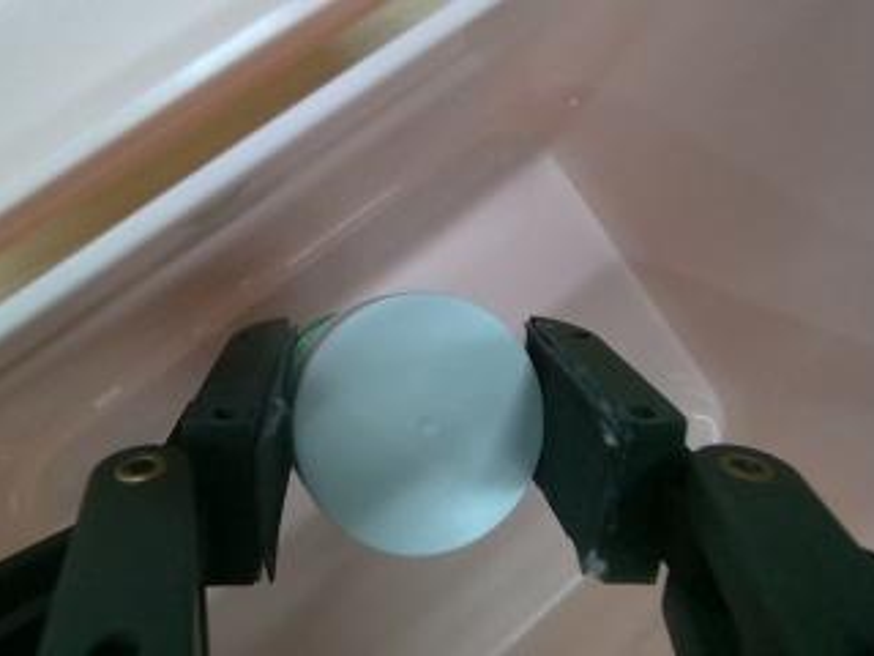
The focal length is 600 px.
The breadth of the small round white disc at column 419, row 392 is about 3.4 cm.
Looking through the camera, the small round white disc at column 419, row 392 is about 7.7 cm away.
